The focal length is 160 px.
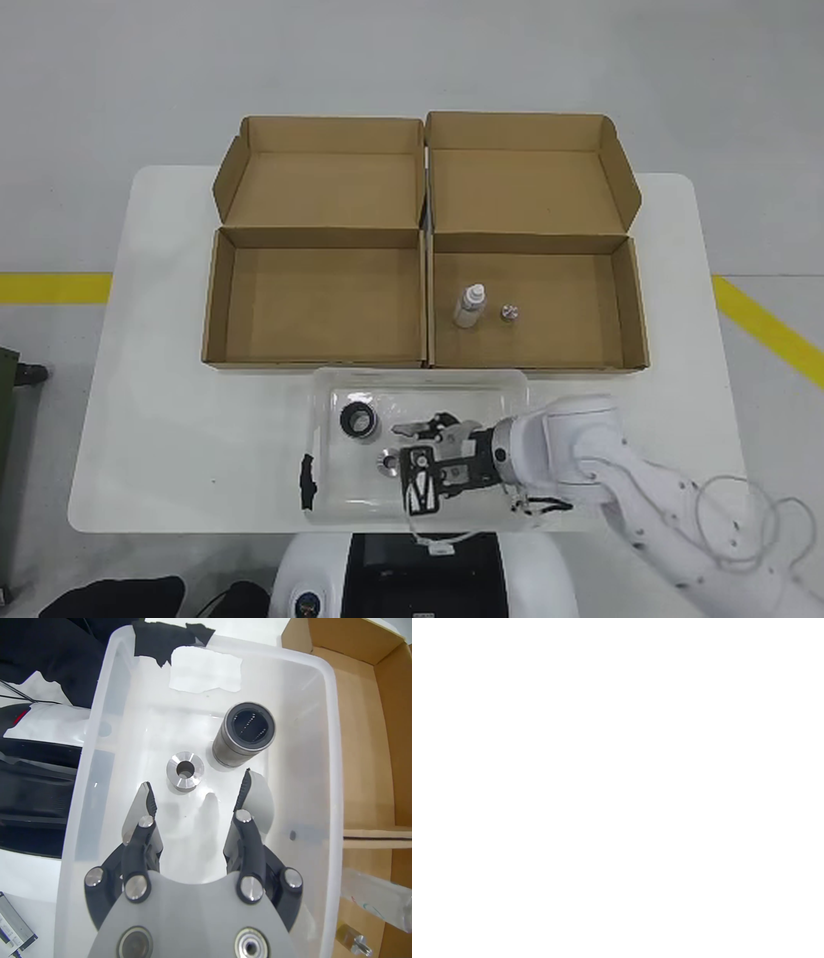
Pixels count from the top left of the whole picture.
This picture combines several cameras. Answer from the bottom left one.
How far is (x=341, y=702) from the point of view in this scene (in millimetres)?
235

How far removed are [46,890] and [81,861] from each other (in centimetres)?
46.4

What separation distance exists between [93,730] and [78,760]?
0.486 m

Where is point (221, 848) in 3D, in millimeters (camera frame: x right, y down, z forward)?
(25, 86, 195)

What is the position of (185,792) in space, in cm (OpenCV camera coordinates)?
(-2.1, 1.5, 20.1)

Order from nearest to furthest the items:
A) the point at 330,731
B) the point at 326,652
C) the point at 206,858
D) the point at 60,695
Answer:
1. the point at 330,731
2. the point at 206,858
3. the point at 326,652
4. the point at 60,695

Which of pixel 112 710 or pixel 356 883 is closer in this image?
pixel 112 710

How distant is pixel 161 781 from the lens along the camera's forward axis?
20.1cm

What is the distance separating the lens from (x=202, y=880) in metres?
0.188

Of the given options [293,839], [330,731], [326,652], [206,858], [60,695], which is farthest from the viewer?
[60,695]

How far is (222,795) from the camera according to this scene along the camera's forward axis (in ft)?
0.670

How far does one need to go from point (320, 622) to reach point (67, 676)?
0.549 metres

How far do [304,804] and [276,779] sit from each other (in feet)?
0.205

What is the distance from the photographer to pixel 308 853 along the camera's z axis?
0.417 feet

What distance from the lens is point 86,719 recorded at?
1.411 feet

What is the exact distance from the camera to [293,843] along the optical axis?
0.147m

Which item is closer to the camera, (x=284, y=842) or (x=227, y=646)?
(x=227, y=646)

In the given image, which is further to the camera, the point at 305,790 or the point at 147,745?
the point at 147,745

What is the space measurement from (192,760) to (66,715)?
504mm

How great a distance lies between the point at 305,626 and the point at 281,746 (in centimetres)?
16.2

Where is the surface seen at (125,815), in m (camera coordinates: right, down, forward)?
(-0.096, 0.043, 0.192)

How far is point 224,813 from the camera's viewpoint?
201 mm

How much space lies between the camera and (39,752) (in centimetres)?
43.8
